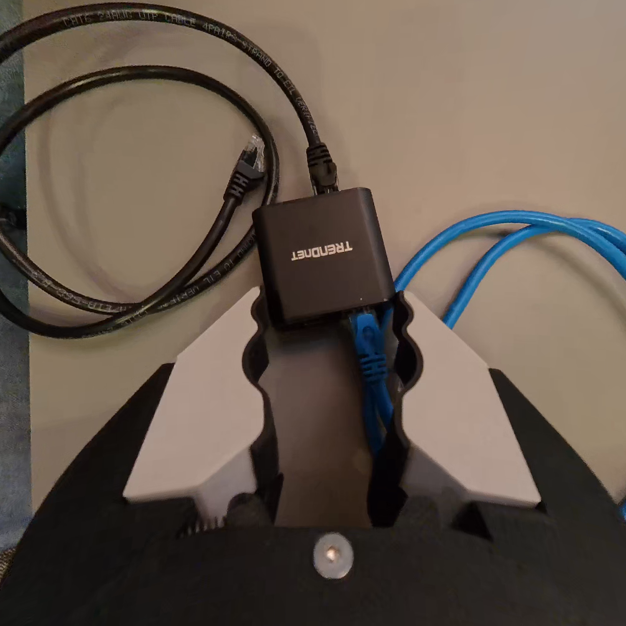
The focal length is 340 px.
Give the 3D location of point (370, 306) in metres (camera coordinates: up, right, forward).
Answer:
(0.002, 0.024, 0.135)

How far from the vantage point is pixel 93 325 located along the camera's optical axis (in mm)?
150

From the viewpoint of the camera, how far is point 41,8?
8.59 inches

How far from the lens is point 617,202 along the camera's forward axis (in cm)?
16.5

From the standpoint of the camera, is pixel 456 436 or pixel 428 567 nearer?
pixel 428 567

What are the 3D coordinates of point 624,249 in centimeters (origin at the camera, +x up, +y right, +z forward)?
(2.9, 14.9, 15.3)

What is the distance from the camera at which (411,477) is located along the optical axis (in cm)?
6.9

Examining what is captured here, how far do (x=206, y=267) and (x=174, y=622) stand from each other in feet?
0.47

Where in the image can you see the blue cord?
(607, 253)

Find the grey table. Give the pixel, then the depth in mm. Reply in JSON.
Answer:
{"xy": [495, 75], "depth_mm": 190}

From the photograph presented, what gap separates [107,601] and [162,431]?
3.2 cm

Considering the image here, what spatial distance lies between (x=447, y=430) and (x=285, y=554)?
0.04 m

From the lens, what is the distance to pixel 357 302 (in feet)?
0.43

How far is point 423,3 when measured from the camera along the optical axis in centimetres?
20.6

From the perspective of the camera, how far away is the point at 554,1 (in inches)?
7.95

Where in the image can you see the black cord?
(148,10)

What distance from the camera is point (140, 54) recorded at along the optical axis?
20.5 cm

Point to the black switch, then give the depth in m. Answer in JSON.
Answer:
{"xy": [321, 253], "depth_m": 0.139}

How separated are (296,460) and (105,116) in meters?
0.21

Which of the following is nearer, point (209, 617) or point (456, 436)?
point (209, 617)
